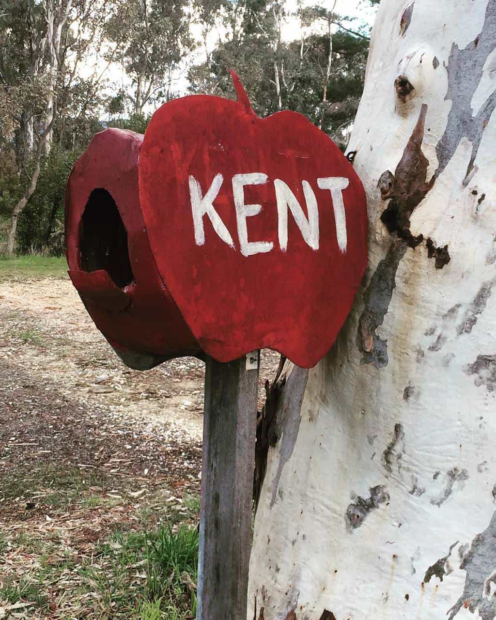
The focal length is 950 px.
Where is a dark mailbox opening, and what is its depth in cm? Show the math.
Position in the image: (104, 239)
Edges: (93, 190), (120, 287)
Apparent size = sqrt((120 - 93)**2 + (287 - 190)**2) = 101 px
Real size ~ 16.3 cm
Distance from the camera = focal length * real size / apparent size = 950 * 16.3 / 101 = 153.3 cm
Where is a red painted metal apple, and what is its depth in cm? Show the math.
Position in the image: (252, 225)
Edges: (190, 96), (317, 361)
Apparent size = sqrt((317 - 190)**2 + (361 - 96)**2) = 294 px
Real size ~ 40.0 cm
Distance from the camera = focal length * real size / apparent size = 950 * 40.0 / 294 = 129.3 cm
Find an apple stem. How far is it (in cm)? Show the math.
Position in the image: (240, 92)
Edges: (230, 69), (252, 113)
Apparent size = sqrt((252 - 230)**2 + (113 - 69)**2) = 49 px
Real size ~ 6.8 cm
Distance from the camera = focal length * real size / apparent size = 950 * 6.8 / 49 = 131.8 cm
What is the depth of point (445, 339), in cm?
133.3
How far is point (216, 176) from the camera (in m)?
1.26
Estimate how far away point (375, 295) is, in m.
1.39
